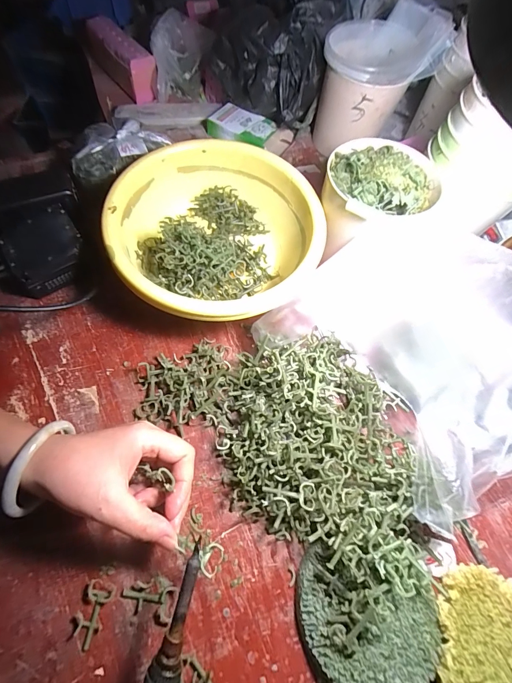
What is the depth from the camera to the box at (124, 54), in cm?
60.9
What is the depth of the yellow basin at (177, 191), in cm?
38.2
